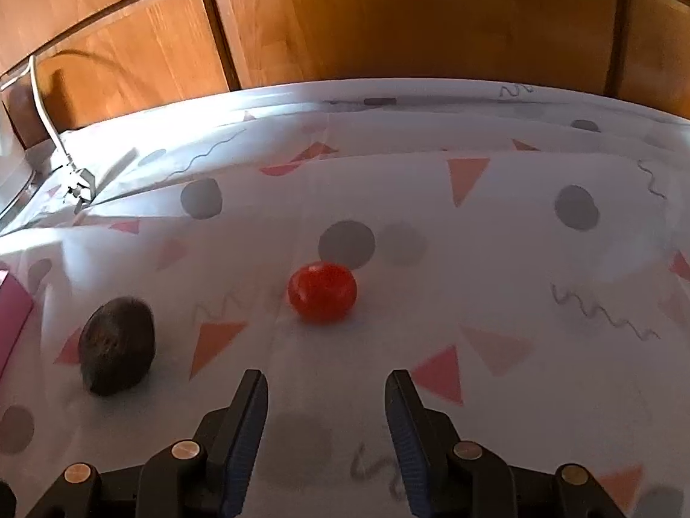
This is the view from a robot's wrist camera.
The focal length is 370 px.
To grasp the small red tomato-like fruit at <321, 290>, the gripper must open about 3.0 cm.
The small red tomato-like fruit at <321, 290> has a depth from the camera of 15.9 cm.
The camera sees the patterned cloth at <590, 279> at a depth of 15.7 cm.
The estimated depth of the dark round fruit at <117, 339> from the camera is 14.4 cm.
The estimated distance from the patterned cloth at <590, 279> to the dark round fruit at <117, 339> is 23.0 cm.
